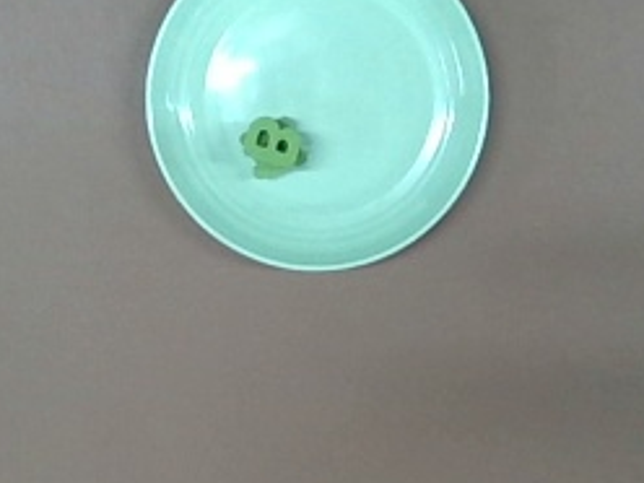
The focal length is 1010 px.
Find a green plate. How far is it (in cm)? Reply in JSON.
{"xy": [315, 29], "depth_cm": 60.1}
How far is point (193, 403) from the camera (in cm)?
63.8
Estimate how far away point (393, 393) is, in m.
0.64
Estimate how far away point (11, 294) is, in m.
0.63
